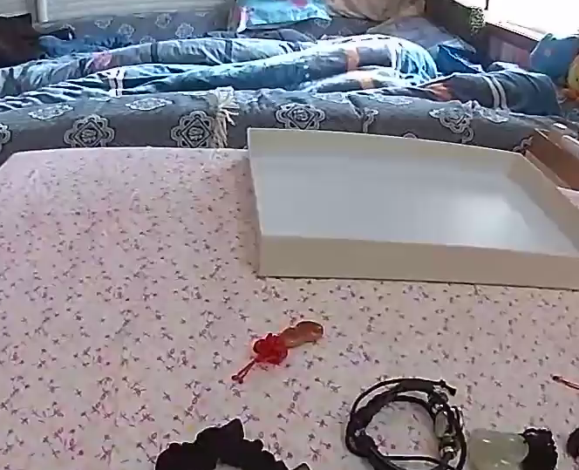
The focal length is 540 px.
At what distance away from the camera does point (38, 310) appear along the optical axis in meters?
0.336

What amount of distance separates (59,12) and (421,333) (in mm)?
2706

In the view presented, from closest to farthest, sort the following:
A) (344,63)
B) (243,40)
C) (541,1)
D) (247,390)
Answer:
(247,390) → (344,63) → (243,40) → (541,1)

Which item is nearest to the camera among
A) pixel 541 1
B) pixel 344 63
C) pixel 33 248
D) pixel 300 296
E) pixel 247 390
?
pixel 247 390

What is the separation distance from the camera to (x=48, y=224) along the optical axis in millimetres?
439

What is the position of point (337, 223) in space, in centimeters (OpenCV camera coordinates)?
(4.1, -1.0, 46.5)

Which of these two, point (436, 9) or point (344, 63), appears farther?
point (436, 9)

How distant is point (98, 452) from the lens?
0.241 m

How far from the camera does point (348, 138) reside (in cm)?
58.7

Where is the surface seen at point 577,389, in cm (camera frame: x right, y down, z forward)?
(19.7, 9.3, 31.6)

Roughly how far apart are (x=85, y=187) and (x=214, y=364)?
11.23 inches

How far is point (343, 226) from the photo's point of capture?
462 mm

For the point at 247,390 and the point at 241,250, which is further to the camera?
the point at 241,250

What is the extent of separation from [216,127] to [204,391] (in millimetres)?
632

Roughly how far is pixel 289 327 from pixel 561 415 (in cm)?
18.5

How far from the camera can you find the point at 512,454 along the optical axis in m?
0.249

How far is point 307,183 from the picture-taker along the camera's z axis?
1.747 ft

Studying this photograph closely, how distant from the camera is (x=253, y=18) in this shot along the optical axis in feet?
7.487

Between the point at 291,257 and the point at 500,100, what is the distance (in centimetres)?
95.8

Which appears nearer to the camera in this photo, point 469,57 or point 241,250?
point 241,250

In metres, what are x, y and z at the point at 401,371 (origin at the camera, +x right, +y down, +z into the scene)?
(0.069, 0.080, 0.316)

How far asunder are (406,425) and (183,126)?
0.676 m

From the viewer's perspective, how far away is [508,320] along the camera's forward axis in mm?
374
